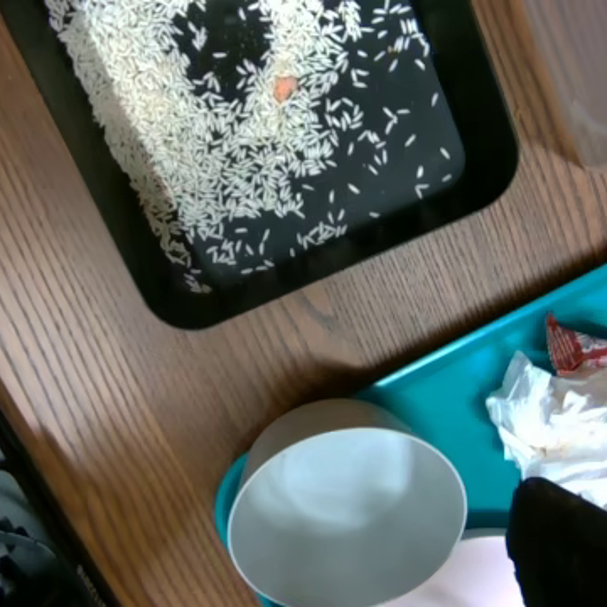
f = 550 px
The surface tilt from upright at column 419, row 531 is 25 deg.
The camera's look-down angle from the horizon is 77 deg.
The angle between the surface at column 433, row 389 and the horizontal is 1 deg.
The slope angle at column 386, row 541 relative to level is 62 deg.
